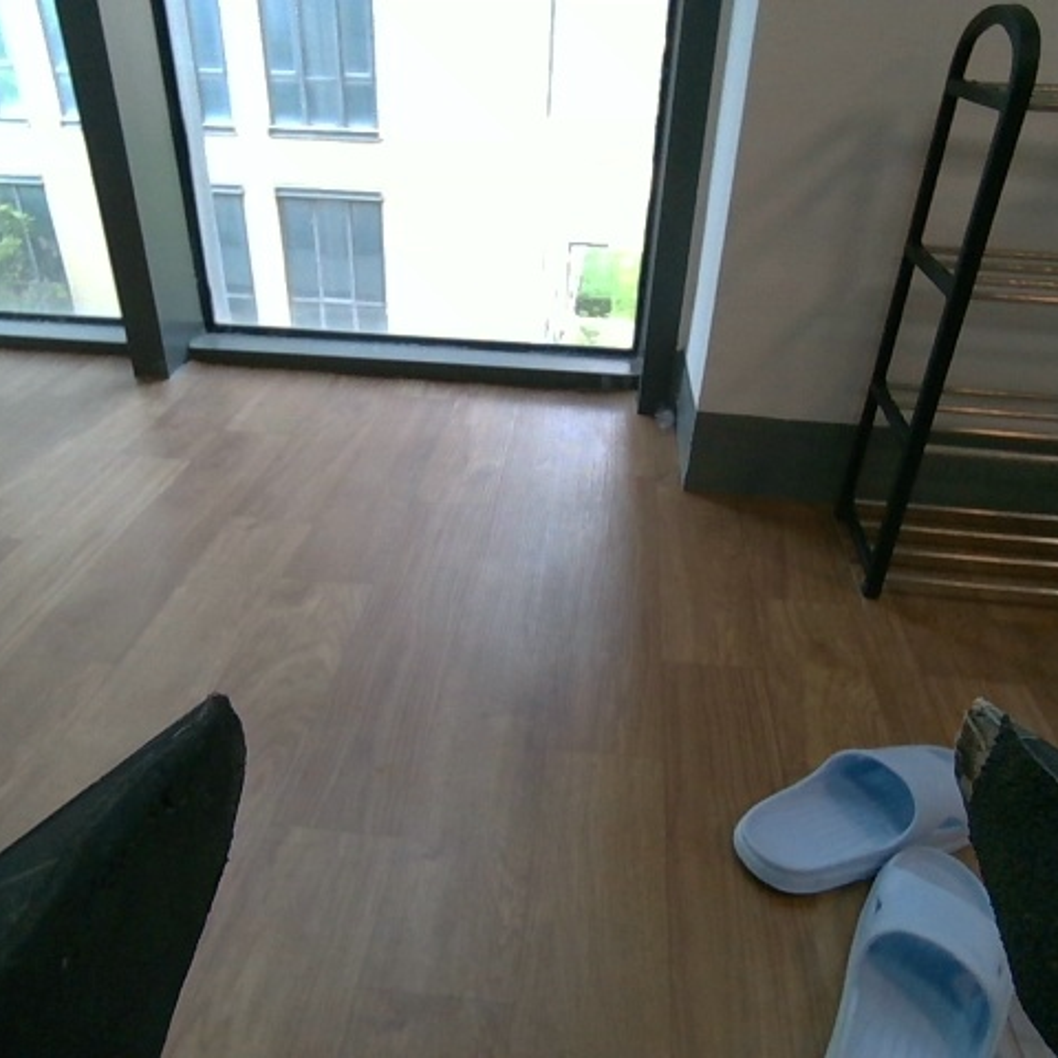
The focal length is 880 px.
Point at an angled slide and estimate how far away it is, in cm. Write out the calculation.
Position in the image: (825, 832)
Edges: (831, 759), (866, 875)
Size in pixels = √((866 − 831)² + (875 − 759)²) = 121 px
Real size ≈ 9.6 cm
Distance from the camera = focal length × real size / size in pixels = 880 × 9.6 / 121 = 69.8 cm
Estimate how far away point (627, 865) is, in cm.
69.2
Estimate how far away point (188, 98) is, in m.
1.56
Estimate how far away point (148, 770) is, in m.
0.08
